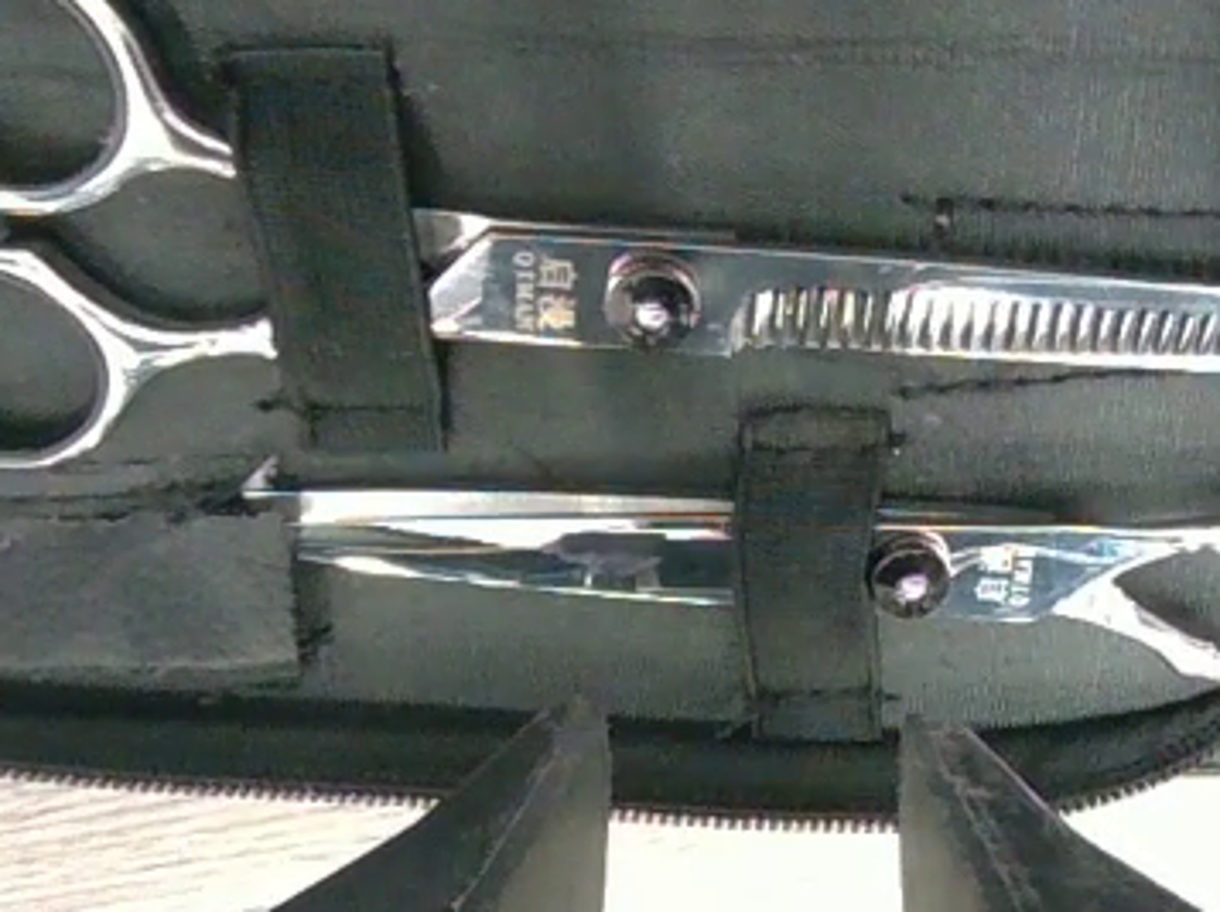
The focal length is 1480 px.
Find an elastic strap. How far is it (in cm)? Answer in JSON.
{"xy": [316, 107], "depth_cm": 14.1}
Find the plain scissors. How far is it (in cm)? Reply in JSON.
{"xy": [968, 561], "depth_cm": 16.6}
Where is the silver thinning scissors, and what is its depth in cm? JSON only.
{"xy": [534, 285], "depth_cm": 14.7}
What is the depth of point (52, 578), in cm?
16.7
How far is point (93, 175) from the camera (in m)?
0.141
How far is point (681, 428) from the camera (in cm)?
16.0
